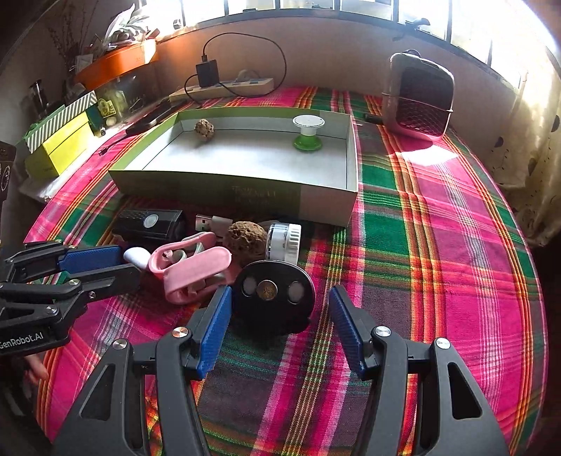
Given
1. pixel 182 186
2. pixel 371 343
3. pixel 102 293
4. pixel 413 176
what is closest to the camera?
pixel 371 343

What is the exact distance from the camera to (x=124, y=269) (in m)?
0.11

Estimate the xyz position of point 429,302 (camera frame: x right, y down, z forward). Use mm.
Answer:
(104, 46, 117)

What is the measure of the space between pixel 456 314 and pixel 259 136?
0.27m

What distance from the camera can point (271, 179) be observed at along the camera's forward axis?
0.14 meters

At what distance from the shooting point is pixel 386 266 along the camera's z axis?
0.449 feet

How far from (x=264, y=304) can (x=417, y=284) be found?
10.6 centimetres

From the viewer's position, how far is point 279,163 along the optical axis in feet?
0.69

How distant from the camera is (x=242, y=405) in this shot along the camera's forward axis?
0.09 m

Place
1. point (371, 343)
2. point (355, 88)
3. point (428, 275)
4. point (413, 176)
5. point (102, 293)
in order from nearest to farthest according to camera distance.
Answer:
point (371, 343) < point (102, 293) < point (428, 275) < point (413, 176) < point (355, 88)

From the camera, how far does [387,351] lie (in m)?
0.06

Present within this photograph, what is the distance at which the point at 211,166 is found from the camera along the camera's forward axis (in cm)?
21.4

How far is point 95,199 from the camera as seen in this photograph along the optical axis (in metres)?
0.20

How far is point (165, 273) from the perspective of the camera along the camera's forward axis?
11.7cm

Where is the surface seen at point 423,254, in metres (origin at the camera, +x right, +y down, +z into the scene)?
(0.112, 0.015, 0.141)

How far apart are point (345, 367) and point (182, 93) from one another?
1.893 ft

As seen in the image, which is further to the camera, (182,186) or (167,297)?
(182,186)

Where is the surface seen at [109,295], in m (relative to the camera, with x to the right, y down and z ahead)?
(-0.101, 0.036, 0.095)

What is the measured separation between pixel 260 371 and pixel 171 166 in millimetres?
228

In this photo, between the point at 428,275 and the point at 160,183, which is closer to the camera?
the point at 428,275

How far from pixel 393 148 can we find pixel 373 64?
1.041 feet

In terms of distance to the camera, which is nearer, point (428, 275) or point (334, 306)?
point (334, 306)

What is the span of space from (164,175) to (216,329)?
13.4cm
